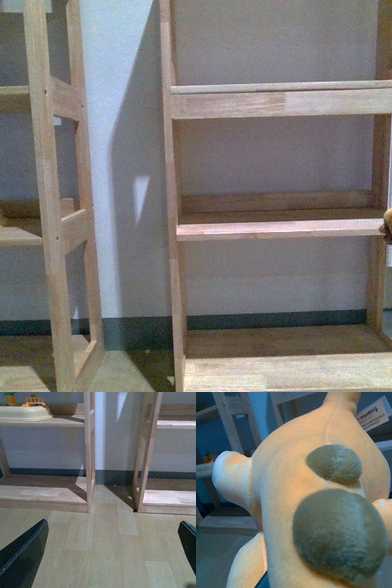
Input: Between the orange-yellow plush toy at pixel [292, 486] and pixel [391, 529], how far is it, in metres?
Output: 0.070
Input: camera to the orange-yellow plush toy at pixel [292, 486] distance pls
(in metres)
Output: 0.068
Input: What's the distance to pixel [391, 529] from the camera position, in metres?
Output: 0.098
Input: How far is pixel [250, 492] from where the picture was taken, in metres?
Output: 0.117
